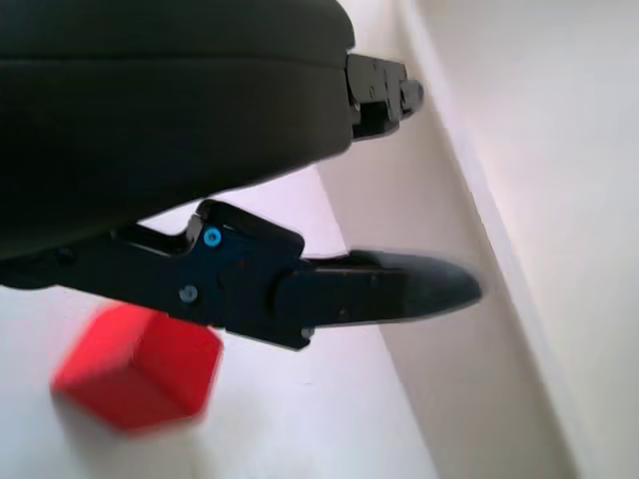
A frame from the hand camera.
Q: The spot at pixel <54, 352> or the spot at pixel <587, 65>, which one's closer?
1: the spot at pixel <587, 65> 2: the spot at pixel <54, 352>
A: 2
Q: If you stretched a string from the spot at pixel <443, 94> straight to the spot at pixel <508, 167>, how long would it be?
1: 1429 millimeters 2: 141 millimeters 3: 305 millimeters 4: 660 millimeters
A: 2
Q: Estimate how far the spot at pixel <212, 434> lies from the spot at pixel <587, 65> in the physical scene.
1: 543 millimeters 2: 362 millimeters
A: 1
